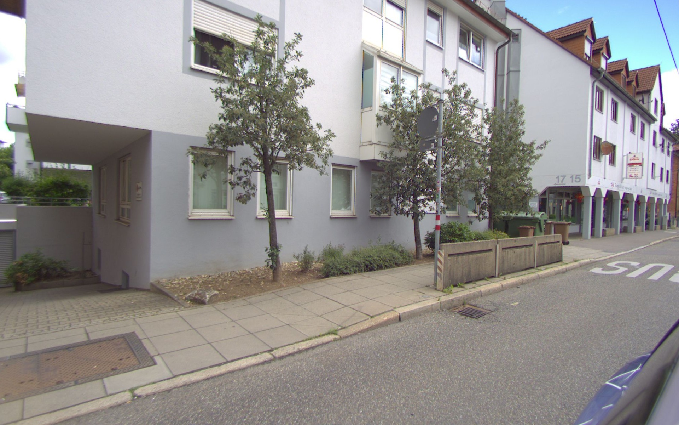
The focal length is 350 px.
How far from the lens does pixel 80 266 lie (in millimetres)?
13789

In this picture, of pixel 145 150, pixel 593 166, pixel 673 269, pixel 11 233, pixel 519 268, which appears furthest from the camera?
pixel 593 166

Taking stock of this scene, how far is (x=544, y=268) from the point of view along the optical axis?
869cm

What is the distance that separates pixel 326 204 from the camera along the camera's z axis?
9.20 meters

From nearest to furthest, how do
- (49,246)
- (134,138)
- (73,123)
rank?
(73,123)
(134,138)
(49,246)

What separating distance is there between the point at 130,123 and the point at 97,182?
27.2ft

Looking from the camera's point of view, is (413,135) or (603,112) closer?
(413,135)

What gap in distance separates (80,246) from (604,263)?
18490 mm

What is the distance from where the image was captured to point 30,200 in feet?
42.8

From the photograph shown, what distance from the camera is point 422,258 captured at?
31.5ft

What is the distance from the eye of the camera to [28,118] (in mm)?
5818

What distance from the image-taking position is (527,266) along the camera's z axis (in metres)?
8.58

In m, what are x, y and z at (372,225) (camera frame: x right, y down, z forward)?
(1.11, 0.49, 10.32)

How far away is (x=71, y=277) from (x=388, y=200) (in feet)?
35.8

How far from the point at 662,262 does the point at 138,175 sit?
15.0 m

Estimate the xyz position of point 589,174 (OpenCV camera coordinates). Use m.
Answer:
(14.00, -1.78, 19.33)

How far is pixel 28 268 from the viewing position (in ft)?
36.7

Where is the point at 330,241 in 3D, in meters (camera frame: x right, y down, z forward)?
(-0.13, 0.84, 9.29)

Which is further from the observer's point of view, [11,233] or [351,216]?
[11,233]

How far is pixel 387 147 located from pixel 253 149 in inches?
161

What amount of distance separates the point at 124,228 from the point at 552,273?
1064cm

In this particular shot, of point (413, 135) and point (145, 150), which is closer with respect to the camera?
point (145, 150)

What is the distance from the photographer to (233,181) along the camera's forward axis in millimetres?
6593
